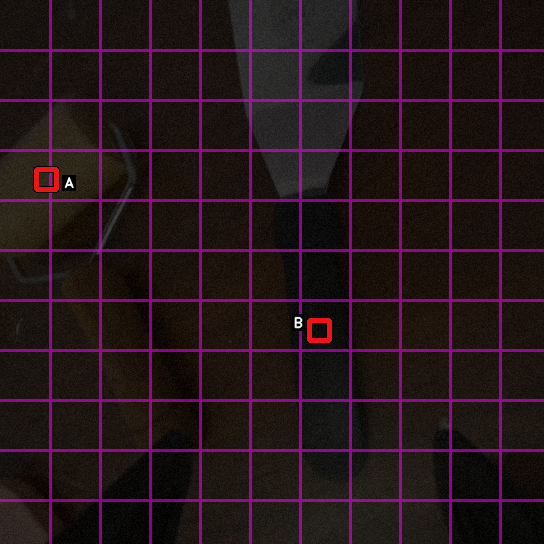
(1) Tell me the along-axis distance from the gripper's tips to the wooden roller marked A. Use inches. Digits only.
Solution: 3.8
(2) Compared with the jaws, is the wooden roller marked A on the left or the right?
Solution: left
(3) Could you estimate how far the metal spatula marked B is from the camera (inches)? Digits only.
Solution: 5.6
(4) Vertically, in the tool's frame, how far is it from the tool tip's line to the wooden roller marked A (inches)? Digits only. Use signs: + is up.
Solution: 2.3
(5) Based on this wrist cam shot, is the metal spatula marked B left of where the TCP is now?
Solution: No.
